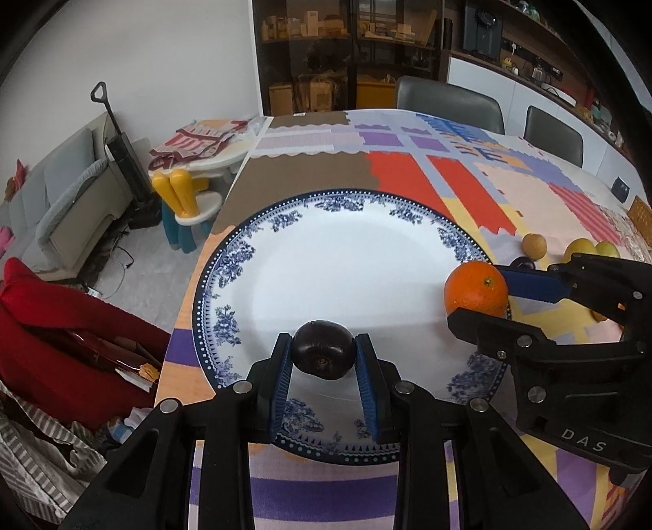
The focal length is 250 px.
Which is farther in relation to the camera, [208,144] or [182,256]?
[182,256]

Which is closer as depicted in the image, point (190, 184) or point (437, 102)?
point (437, 102)

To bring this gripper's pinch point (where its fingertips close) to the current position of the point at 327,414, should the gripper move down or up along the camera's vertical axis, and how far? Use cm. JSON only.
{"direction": "down", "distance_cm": 3.3}

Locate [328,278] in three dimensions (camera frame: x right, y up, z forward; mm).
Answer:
(4, -1, 174)

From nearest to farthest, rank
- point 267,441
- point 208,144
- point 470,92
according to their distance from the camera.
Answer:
point 267,441 < point 470,92 < point 208,144

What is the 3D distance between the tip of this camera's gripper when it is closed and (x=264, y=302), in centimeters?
5.3

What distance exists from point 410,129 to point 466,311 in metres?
0.449

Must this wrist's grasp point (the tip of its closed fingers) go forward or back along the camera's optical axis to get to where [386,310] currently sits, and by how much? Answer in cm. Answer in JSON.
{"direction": "forward", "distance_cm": 2.6}

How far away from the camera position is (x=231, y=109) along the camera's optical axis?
1178 millimetres

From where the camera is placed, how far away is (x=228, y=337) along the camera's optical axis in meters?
0.137

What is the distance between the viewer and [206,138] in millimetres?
1019

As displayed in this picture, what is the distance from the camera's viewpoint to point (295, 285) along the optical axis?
17.1 centimetres

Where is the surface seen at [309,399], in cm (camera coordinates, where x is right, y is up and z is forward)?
(-0.7, -6.2, 11.7)

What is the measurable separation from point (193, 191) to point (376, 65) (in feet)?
3.446

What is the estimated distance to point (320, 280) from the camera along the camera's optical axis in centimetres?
17.3

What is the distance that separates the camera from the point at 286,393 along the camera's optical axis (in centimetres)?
9.3

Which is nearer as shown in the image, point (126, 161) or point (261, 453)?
point (261, 453)

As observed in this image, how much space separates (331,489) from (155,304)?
4.133ft

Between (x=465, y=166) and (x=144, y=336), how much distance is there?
51.6cm

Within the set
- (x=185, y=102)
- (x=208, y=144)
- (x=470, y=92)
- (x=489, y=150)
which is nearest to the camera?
(x=489, y=150)

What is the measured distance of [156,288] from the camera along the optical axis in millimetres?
1100

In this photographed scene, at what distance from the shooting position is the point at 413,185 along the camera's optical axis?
26.4 centimetres

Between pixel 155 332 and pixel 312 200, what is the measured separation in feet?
0.933

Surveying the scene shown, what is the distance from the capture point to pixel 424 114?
1.689 feet

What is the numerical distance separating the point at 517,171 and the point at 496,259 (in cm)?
30.4

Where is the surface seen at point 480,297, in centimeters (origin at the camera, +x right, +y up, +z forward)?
(8.1, -1.0, 11.2)

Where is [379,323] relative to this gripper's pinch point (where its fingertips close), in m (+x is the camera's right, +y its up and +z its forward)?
(0.035, 0.006, 0.020)
